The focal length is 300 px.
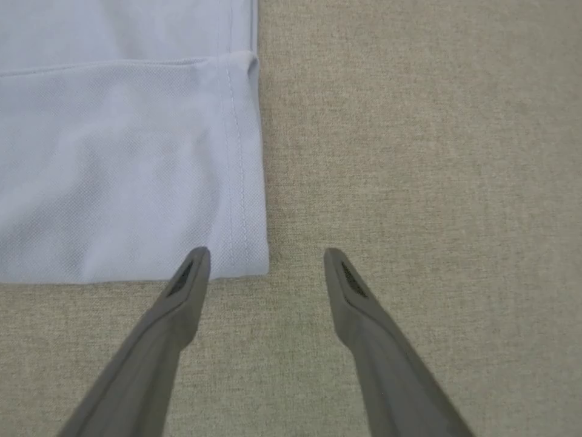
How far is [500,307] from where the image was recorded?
0.16 meters

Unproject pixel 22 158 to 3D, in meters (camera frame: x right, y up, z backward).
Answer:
(-0.132, 0.030, -0.135)

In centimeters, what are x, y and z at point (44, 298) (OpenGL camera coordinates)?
(-11.6, -3.8, -13.0)

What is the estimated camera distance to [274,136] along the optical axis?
0.16m

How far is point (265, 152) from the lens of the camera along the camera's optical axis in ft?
0.51

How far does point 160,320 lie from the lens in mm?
75

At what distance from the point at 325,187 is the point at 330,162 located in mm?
14

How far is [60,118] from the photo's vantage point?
0.463 ft

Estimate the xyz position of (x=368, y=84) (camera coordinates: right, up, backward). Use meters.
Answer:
(0.044, 0.077, -0.174)

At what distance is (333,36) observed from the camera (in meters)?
0.18

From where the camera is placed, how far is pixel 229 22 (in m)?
0.17

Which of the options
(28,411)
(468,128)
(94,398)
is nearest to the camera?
(94,398)

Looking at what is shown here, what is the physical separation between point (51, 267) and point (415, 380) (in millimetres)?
154

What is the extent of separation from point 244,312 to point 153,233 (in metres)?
0.06

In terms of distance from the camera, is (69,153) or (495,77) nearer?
(69,153)

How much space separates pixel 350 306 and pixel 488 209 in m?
0.13

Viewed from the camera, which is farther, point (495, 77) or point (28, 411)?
point (495, 77)

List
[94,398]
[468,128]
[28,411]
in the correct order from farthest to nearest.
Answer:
1. [468,128]
2. [28,411]
3. [94,398]

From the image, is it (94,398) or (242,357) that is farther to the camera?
(242,357)

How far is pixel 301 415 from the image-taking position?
0.466 feet

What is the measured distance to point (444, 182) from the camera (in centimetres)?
17.0

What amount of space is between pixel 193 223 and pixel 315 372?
9.3 cm

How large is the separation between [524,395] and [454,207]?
0.340 feet
